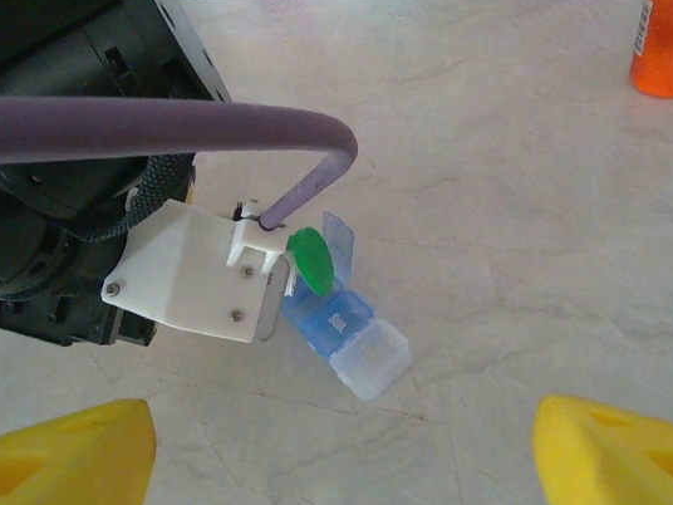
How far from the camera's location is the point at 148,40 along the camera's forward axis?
0.461ft

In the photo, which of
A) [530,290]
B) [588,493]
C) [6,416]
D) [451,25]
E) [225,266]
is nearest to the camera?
[588,493]

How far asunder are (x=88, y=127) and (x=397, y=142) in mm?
353

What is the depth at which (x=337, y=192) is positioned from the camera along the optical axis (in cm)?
38.2

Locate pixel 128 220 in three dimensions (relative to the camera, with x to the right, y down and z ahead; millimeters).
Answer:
(-72, -11, 171)

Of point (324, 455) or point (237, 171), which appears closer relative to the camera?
point (324, 455)

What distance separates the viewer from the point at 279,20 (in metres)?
0.577

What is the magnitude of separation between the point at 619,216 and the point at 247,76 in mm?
385

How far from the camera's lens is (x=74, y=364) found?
352mm

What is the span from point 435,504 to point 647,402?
0.375ft

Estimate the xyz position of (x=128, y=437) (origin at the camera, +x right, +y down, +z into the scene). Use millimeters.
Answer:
(-35, 32, 84)

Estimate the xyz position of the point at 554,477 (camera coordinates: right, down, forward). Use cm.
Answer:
(3.8, 4.0, 8.8)

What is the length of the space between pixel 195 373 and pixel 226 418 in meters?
0.041

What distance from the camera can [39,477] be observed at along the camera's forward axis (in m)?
0.064

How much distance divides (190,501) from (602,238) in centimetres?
28.3

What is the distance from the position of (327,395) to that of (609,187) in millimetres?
223

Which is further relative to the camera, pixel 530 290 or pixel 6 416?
pixel 6 416

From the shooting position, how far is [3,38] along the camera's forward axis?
5.02 inches

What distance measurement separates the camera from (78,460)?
0.069 m

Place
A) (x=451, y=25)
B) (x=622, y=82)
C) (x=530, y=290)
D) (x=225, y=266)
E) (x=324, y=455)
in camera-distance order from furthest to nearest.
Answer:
(x=451, y=25) → (x=622, y=82) → (x=530, y=290) → (x=324, y=455) → (x=225, y=266)

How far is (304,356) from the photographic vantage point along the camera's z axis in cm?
30.7

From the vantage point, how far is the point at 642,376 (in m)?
0.248

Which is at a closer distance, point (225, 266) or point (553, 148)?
point (225, 266)
